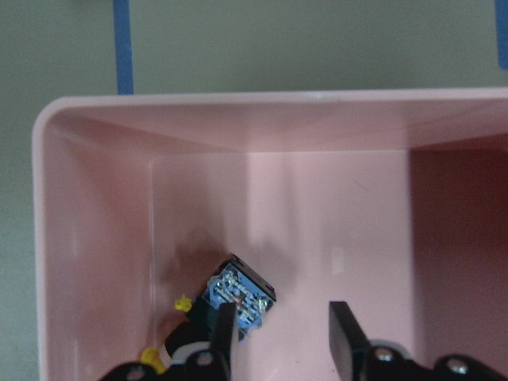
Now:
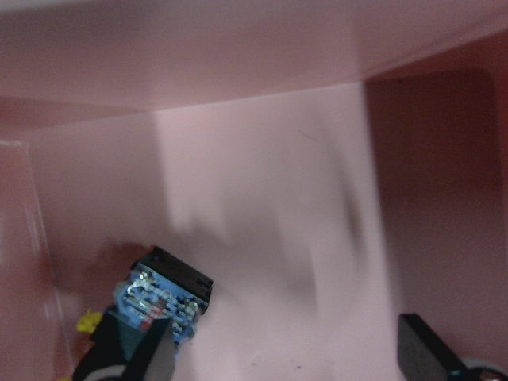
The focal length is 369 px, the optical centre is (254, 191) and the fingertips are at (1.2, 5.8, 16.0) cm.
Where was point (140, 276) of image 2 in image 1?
[229, 273]
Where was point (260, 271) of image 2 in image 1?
[311, 287]
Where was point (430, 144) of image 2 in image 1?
[457, 205]
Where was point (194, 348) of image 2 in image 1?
[252, 341]
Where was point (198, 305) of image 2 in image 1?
[267, 302]
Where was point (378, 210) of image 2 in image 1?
[410, 252]
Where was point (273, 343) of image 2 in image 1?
[315, 347]
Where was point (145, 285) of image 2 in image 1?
[231, 281]
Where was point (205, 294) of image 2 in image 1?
[273, 295]
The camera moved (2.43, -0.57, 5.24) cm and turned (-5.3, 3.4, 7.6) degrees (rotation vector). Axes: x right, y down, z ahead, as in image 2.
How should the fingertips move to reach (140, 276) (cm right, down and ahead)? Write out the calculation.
Match in image 1: (229, 273)
Lens distortion: small
Without the rotation = (229, 273) rotated by (5.3, -3.4, -7.6) degrees = (216, 242)
Shift in x = 216 - 140 = 76 px
Pixels from centre = 216 - 254 = -38 px
Depth = (focal length * move right - pixels from centre * move ahead) / shift = (369 * 2.43 - (-38) * 5.24) / 76 = (896.67 - (-199.12)) / 76 = 1095.79 / 76 = 14.4 cm
Right of the camera = (x - centre x) * depth / focal length = (140 - 254) * 14.4 / 369 = -4.4 cm
Down from the camera = (y - centre y) * depth / focal length = (276 - 191) * 14.4 / 369 = 3.3 cm
From the fingertips = (right, down, depth) - fingertips = (-4.4, 3.3, 14.4) - (1.2, 5.8, 16.0) = (-5.6, -2.5, -1.6) cm
If I closed now, would that point be between the fingertips? no
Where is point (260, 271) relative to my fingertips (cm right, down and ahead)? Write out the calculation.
Match in image 1: (311, 287)
Lens distortion: small
Without the rotation = (311, 287) rotated by (5.3, -3.4, -7.6) degrees = (298, 244)
Shift in x = 298 - 260 = 38 px
Pixels from centre = 298 - 254 = 44 px
Depth = (focal length * move right - pixels from centre * move ahead) / shift = (369 * 2.43 - 44 * 5.24) / 38 = (896.67 - 230.56) / 38 = 666.11 / 38 = 17.5 cm
Right of the camera = (x - centre x) * depth / focal length = (260 - 254) * 17.5 / 369 = 0.3 cm
Down from the camera = (y - centre y) * depth / focal length = (271 - 191) * 17.5 / 369 = 3.8 cm
From the fingertips = (right, down, depth) - fingertips = (0.3, 3.8, 17.5) - (1.2, 5.8, 16.0) = (-0.9, -2.0, 1.5) cm
If I closed now, would that point be between the fingertips? no
